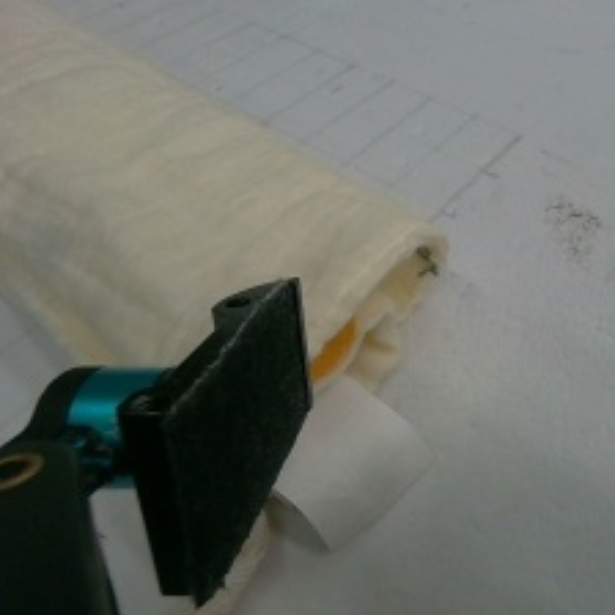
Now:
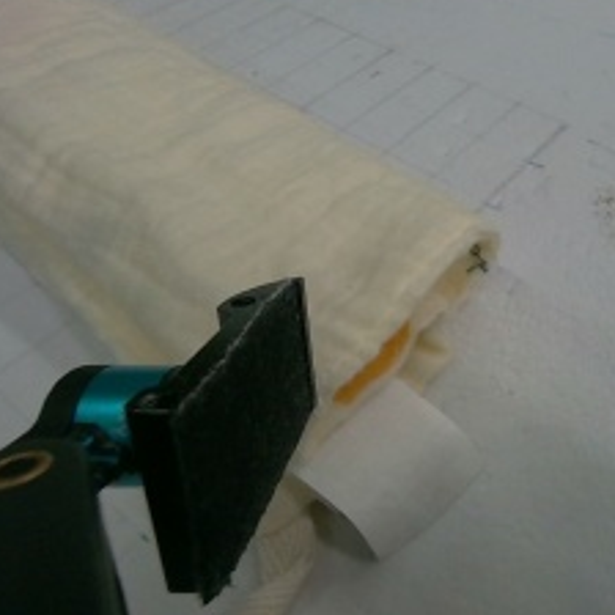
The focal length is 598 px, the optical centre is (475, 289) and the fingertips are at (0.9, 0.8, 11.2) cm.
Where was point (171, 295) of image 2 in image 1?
[125, 301]
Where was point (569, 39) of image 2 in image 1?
[525, 55]
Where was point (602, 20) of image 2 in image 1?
[557, 36]
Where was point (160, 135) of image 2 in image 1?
[120, 149]
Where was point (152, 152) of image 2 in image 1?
[111, 165]
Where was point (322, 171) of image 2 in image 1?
[276, 181]
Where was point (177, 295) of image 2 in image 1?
[130, 300]
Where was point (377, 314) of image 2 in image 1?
[320, 314]
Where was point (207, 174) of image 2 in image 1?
[164, 185]
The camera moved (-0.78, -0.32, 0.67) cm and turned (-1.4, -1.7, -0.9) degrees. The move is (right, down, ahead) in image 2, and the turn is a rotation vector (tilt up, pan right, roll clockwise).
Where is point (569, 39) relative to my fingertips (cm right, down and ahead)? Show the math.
Match in image 1: (525, 55)
Lens distortion: small
Corrected for the turn = (525, 55) rotated by (1.4, 1.7, 0.9) degrees = (547, 38)
Disparity in x = 547 − 569 = -22 px
Pixels from centre = 547 − 475 = 72 px
Depth = (focal length × move right − pixels from centre × move ahead) ÷ disparity = (598 × (-0.78) − 72 × 0.67) ÷ (-22) = (-466.44 − 48.24) ÷ (-22) = -514.68 ÷ (-22) = 23.4 cm
Right of the camera = (x − centre x) × depth ÷ focal length = (569 − 475) × 23.4 ÷ 598 = 3.7 cm
Down from the camera = (y − centre y) × depth ÷ focal length = (39 − 289) × 23.4 ÷ 598 = -9.8 cm
From the fingertips = (right, down, depth) − fingertips = (3.7, -9.8, 23.4) − (0.9, 0.8, 11.2) = (2.8, -10.6, 12.2) cm
Between the fingers? no
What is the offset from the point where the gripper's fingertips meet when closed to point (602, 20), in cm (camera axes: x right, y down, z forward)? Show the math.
Match in image 1: (557, 36)
Lens distortion: small
Corrected for the turn = (557, 36) rotated by (1.4, 1.7, 0.9) degrees = (580, 19)
Disparity in x = 580 − 602 = -22 px
Pixels from centre = 580 − 475 = 105 px
Depth = (focal length × move right − pixels from centre × move ahead) ÷ disparity = (598 × (-0.78) − 105 × 0.67) ÷ (-22) = (-466.44 − 70.35) ÷ (-22) = -536.79 ÷ (-22) = 24.4 cm
Right of the camera = (x − centre x) × depth ÷ focal length = (602 − 475) × 24.4 ÷ 598 = 5.2 cm
Down from the camera = (y − centre y) × depth ÷ focal length = (20 − 289) × 24.4 ÷ 598 = -11.0 cm
From the fingertips = (right, down, depth) − fingertips = (5.2, -11.0, 24.4) − (0.9, 0.8, 11.2) = (4.3, -11.8, 13.2) cm
Between the fingers? no
